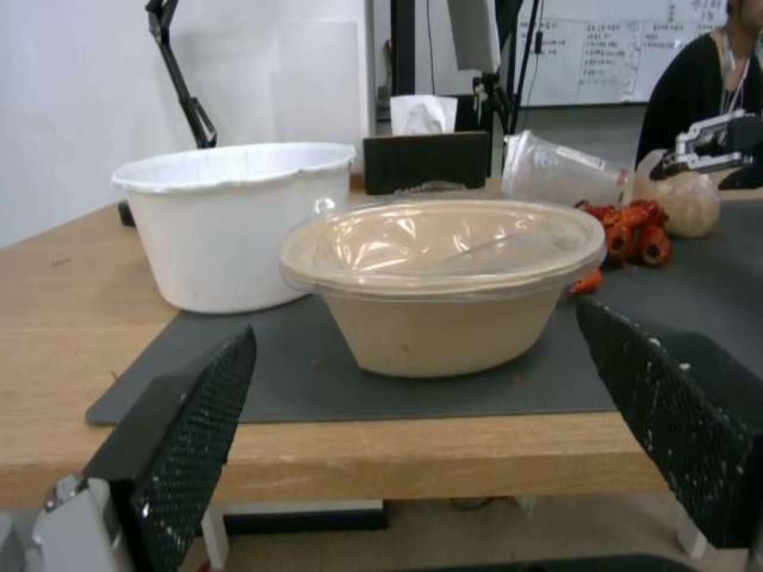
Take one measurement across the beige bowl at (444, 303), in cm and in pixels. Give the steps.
Physical span ~ 12.7 cm
Edges: (442, 199), (446, 376)
Span in pixels = sqrt((446 - 442)**2 + (376 - 199)**2) = 177 px
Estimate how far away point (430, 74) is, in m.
2.498
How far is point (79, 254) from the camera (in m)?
0.495
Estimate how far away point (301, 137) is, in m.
0.759
